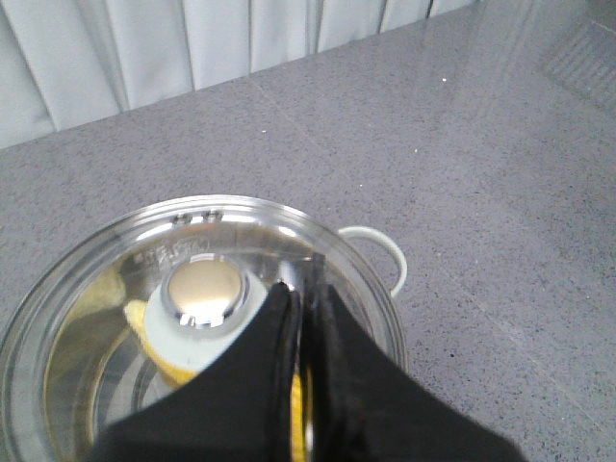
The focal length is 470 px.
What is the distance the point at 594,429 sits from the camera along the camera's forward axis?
16.02 inches

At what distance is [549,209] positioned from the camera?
583mm

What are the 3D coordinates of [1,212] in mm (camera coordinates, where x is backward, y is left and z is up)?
(-522, 337, -3)

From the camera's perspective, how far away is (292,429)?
0.314 feet

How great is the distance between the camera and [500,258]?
20.70 inches

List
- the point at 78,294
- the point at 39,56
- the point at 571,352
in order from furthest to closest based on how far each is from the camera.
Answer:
the point at 39,56 → the point at 571,352 → the point at 78,294

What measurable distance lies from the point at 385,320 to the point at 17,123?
51.4 centimetres

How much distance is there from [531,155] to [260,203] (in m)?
0.45

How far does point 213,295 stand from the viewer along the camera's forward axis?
24.8 centimetres

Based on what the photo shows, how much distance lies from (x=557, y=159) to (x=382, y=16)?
1.248 ft

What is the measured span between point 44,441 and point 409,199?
0.44 m

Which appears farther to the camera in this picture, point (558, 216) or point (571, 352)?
point (558, 216)

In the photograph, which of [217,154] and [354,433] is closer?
[354,433]

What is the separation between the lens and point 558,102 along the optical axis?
74.1 cm

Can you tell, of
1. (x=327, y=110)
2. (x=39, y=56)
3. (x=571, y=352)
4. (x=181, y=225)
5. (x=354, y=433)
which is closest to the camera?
(x=354, y=433)

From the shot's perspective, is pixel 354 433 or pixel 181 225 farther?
pixel 181 225

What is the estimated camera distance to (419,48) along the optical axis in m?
0.82

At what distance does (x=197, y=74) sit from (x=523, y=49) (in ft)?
1.87

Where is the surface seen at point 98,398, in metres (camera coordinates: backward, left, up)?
(-0.326, 0.144, -0.130)

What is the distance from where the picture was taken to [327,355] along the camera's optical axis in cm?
8.4

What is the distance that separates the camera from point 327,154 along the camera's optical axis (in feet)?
2.05

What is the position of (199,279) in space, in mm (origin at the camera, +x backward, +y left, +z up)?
(-253, 58, -37)

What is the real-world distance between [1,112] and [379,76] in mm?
523
